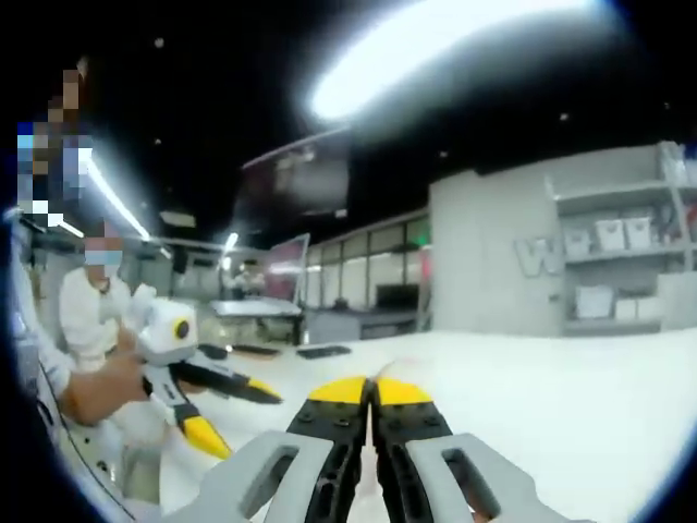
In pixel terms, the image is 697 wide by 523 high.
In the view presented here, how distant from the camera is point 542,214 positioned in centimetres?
215.3

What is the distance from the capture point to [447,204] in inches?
124.69

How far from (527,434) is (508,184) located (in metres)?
3.225

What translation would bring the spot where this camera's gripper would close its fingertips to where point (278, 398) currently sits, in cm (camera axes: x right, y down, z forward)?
(-11.8, 10.6, 11.6)

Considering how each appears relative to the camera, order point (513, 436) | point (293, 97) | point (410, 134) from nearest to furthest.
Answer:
point (513, 436) < point (293, 97) < point (410, 134)

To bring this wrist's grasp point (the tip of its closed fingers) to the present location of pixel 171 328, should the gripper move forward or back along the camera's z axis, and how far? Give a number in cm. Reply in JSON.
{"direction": "forward", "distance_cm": 4.3}

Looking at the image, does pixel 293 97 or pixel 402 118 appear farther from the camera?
pixel 402 118

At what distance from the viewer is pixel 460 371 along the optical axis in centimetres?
51.1

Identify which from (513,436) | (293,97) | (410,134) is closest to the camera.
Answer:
(513,436)

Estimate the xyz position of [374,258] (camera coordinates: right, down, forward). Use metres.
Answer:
(0.210, -0.209, 4.412)

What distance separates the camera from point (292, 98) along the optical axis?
187.6 centimetres

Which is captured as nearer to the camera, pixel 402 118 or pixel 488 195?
pixel 402 118

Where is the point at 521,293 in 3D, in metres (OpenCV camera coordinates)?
(1.861, 0.282, 2.260)

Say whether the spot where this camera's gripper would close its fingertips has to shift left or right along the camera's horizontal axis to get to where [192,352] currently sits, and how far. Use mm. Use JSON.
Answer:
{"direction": "left", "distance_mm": 215}

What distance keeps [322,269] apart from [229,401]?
513.4 centimetres

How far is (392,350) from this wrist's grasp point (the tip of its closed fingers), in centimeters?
70.4

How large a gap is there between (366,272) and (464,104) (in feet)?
11.101

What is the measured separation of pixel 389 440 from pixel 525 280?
2.899 metres

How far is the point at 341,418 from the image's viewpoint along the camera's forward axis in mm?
75

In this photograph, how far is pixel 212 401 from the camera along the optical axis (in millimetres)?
263

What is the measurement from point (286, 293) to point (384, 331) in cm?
193.1

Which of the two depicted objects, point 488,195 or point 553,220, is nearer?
point 553,220

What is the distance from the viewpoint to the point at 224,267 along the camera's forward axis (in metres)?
4.190

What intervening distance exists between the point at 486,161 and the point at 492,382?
331.5 centimetres

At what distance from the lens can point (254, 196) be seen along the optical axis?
2.852 ft

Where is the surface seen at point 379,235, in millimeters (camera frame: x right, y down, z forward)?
(317, -651, 4417)

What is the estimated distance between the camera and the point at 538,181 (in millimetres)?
2205
